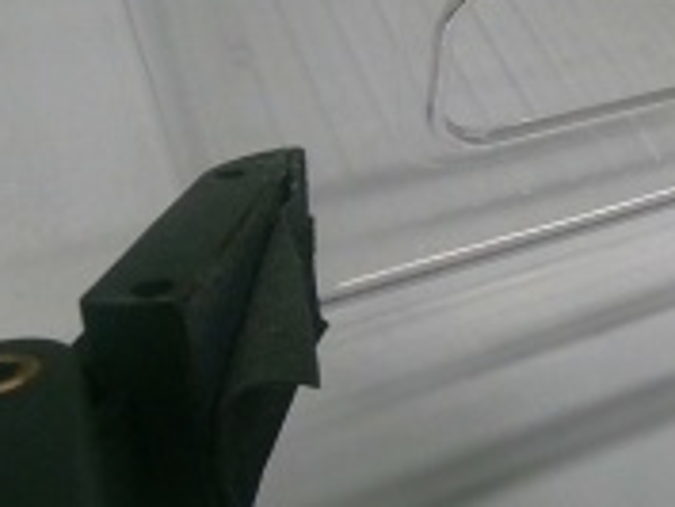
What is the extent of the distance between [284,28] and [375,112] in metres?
0.031

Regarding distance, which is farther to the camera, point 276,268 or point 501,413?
point 501,413

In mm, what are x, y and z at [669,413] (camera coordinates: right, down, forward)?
(59, 29, 139)

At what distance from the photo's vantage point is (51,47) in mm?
189

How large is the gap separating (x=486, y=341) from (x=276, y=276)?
0.212 feet

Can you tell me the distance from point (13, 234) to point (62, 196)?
0.011 metres

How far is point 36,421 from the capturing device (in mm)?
72

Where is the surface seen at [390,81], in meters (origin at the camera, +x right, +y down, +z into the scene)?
(0.012, -0.037, 0.183)

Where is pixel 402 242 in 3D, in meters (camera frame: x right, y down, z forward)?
(0.013, -0.002, 0.159)

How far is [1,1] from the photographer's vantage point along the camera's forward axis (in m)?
0.197

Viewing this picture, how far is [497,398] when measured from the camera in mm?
142

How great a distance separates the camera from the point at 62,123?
0.582 feet

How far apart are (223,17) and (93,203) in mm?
55

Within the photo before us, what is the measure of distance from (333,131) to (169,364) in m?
0.105

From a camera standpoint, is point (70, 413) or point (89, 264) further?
point (89, 264)

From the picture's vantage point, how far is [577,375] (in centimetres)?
14.4

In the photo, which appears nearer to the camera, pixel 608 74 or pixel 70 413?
pixel 70 413

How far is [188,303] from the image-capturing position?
75 millimetres

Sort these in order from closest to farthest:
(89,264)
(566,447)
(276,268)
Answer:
1. (276,268)
2. (566,447)
3. (89,264)

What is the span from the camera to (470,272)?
6.15 inches

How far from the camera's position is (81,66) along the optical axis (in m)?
0.186

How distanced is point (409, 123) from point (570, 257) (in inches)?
1.71

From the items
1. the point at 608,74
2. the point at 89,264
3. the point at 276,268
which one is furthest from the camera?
the point at 608,74
